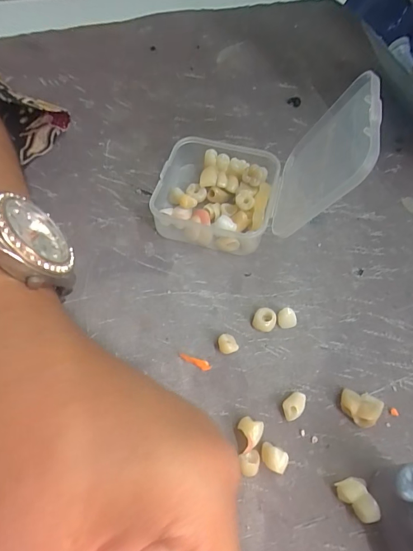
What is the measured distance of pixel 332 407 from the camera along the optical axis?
0.472 ft

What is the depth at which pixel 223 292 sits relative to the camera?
167mm

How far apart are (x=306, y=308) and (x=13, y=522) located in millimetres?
128

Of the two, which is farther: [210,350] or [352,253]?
[352,253]

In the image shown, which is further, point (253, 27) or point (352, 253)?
point (253, 27)

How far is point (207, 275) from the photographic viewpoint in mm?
171

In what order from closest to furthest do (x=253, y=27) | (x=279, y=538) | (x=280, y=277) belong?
(x=279, y=538) < (x=280, y=277) < (x=253, y=27)

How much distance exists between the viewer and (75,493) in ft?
0.25

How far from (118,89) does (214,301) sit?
0.16 metres

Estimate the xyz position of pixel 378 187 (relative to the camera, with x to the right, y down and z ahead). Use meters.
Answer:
(0.093, -0.048, 0.201)

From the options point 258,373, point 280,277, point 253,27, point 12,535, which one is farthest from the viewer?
point 253,27

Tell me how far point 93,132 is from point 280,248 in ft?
0.42

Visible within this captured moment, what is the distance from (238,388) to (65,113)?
0.554ft

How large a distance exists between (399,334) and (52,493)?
143 millimetres

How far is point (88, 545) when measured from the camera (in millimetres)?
77

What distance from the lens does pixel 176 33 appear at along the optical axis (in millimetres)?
273

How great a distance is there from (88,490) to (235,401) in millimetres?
77

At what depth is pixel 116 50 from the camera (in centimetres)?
25.1

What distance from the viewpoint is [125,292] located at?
0.17 m

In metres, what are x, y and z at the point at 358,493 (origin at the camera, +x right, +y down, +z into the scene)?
(0.051, 0.073, 0.124)

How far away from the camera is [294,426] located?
0.460ft

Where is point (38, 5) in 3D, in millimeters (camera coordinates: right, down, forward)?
(-136, -219, 300)

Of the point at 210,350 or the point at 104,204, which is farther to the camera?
the point at 104,204
